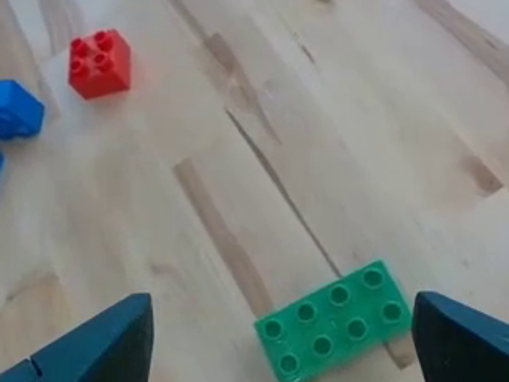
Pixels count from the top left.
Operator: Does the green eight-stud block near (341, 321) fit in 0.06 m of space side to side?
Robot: yes
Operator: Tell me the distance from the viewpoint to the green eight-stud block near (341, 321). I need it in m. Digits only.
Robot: 0.218
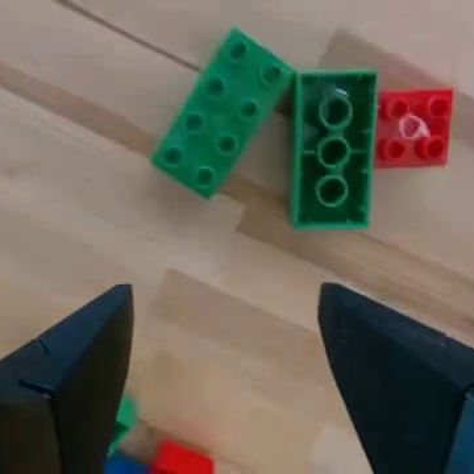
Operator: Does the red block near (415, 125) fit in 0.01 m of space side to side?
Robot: no
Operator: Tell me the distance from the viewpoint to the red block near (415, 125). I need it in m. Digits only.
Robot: 0.171
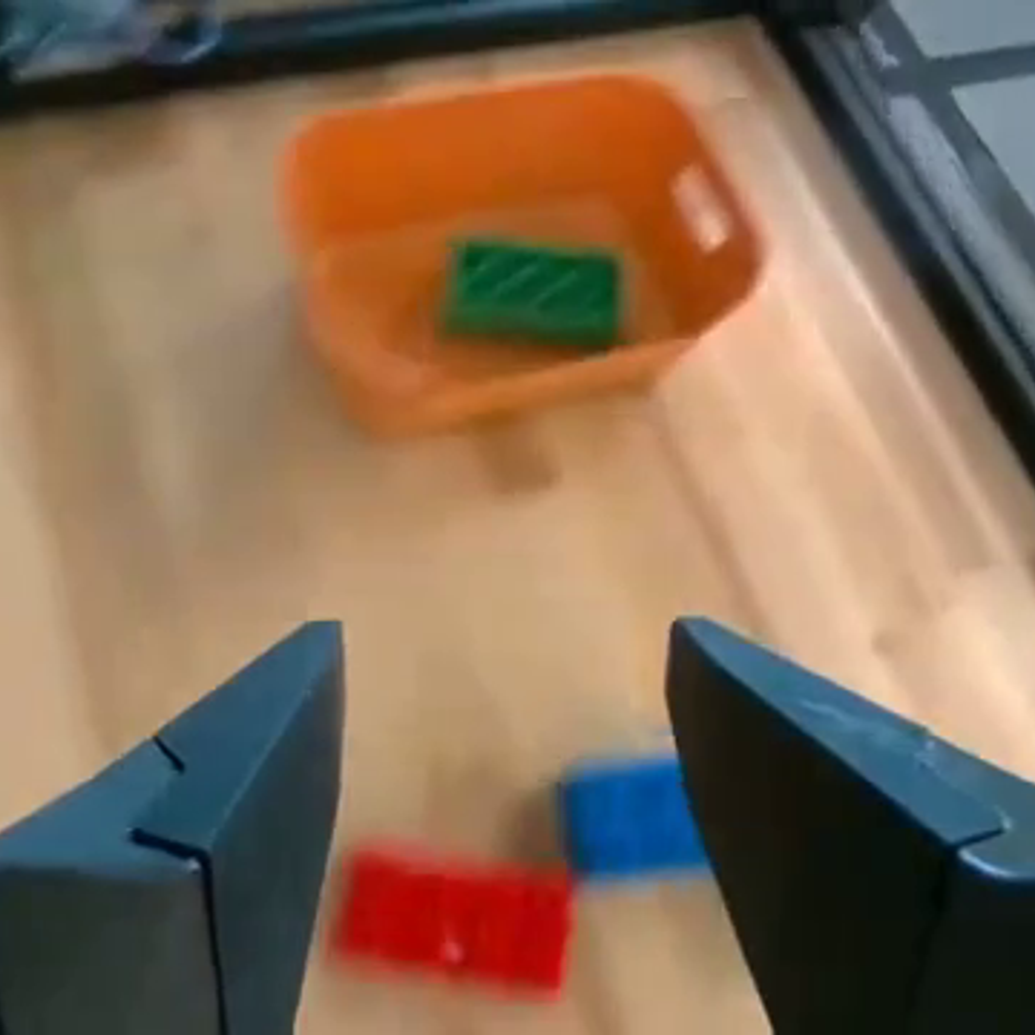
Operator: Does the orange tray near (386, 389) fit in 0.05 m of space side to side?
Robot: no
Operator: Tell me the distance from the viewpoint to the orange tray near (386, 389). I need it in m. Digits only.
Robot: 0.306
